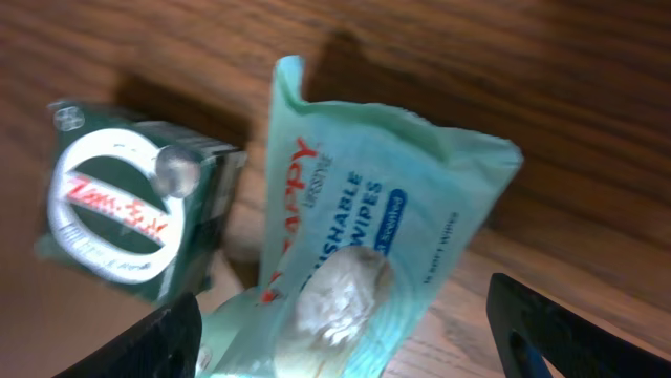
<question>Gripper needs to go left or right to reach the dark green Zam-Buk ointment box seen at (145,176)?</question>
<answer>Left</answer>
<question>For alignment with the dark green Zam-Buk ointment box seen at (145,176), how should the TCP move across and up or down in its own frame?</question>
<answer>Left: 6.3 cm / up: 2.7 cm</answer>
